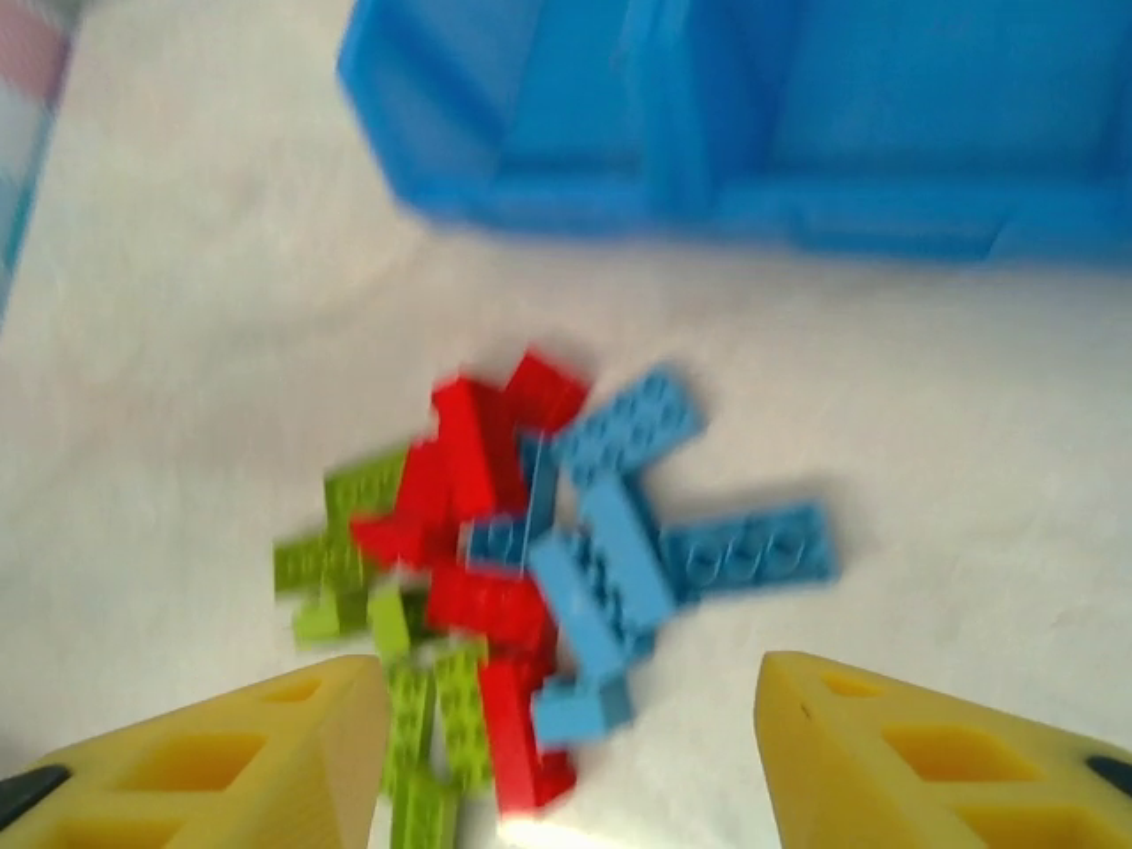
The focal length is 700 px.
If the light blue brick near <650, 416> and the lime green studded brick near <457, 681> swapped places, on which side of the lime green studded brick near <457, 681> would the light blue brick near <650, 416> then be in the image, left or right? Left
Does nudging the light blue brick near <650, 416> on its right side, as the camera sees it, move it farther or closer, relative to the lime green studded brick near <457, 681>? Closer
